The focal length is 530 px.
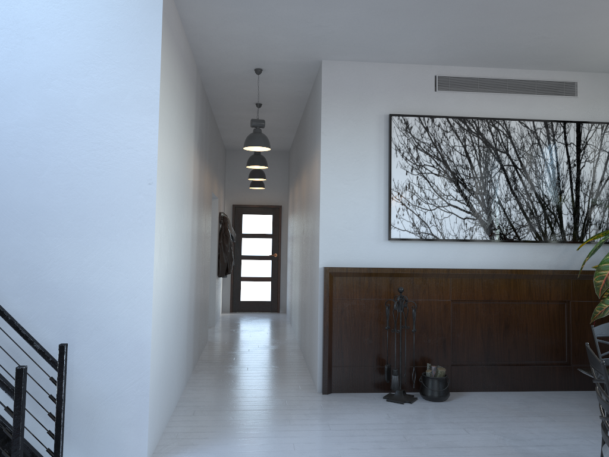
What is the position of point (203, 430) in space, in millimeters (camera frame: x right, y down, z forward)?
(-783, 1722, 4070)

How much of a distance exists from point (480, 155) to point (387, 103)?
1.09 meters

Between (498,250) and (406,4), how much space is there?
269 cm

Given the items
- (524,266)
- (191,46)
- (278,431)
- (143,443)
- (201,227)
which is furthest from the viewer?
(201,227)

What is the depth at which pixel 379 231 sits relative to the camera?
5294 millimetres

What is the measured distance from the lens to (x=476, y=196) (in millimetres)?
5369

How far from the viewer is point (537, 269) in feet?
17.5

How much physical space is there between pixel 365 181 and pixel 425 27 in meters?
1.57

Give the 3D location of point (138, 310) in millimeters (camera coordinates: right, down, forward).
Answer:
(-1094, 680, 3482)

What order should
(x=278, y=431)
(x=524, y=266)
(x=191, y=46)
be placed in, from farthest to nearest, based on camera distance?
1. (x=524, y=266)
2. (x=191, y=46)
3. (x=278, y=431)

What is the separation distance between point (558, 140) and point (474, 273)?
1667 mm

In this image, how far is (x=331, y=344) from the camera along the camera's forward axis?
514cm

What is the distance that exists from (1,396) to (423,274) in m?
3.68

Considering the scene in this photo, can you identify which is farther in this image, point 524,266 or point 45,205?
point 524,266

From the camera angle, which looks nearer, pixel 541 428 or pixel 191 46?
pixel 541 428

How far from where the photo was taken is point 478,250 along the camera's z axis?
17.6 feet

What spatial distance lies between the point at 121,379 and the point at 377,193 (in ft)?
9.76

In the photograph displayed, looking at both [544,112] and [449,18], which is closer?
[449,18]

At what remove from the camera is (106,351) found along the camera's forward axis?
11.3ft

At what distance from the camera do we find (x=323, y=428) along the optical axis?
4.16 metres

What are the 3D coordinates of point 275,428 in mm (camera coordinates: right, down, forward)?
(-231, 1735, 4133)

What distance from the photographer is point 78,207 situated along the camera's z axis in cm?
349

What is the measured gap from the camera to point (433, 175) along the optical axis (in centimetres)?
534
